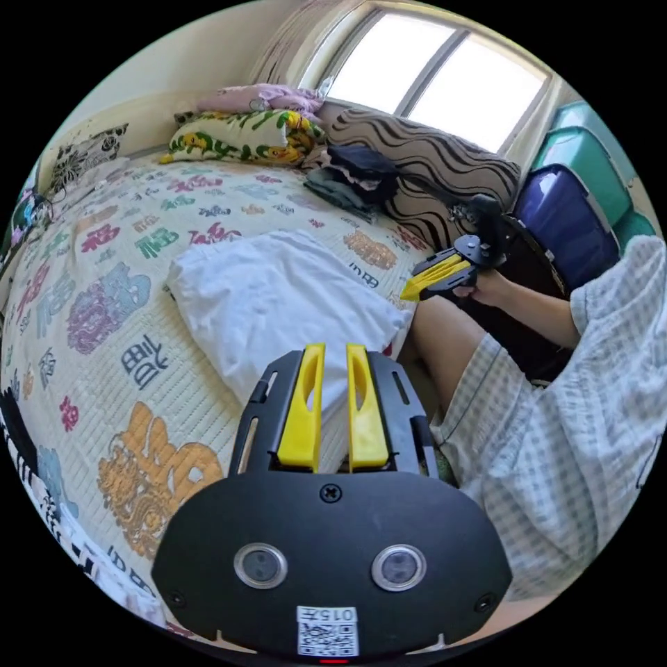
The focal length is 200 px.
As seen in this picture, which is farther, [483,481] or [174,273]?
[174,273]

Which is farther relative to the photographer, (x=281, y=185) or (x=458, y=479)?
(x=281, y=185)

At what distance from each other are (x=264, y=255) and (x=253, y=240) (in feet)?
0.218

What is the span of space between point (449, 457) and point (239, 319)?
0.444 m

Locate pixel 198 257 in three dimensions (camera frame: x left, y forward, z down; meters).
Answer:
(0.251, 0.286, -0.151)

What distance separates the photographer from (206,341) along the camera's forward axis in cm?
24.3

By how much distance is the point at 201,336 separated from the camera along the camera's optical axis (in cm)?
24.2

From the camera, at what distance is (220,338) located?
0.830 ft

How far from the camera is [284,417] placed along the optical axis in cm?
7.5

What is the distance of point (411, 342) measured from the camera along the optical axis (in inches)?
20.76

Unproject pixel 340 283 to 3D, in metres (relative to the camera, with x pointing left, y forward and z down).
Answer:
(-0.010, 0.408, -0.120)

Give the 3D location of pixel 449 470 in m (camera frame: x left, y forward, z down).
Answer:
(-0.209, 0.276, 0.239)

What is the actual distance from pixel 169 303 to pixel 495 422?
59.6 cm

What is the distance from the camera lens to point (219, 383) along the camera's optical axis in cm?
23.8

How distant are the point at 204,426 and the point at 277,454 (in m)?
0.212

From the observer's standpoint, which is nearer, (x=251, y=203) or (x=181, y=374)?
(x=181, y=374)

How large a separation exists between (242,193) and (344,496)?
818 millimetres

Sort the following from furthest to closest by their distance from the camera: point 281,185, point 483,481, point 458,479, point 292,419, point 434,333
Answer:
point 281,185, point 434,333, point 458,479, point 483,481, point 292,419

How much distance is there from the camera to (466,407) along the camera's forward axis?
1.045 feet

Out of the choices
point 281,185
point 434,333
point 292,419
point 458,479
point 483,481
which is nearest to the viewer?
point 292,419

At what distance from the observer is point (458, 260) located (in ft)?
0.770

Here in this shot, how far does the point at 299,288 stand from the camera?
14.41 inches

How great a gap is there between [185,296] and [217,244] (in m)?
0.156
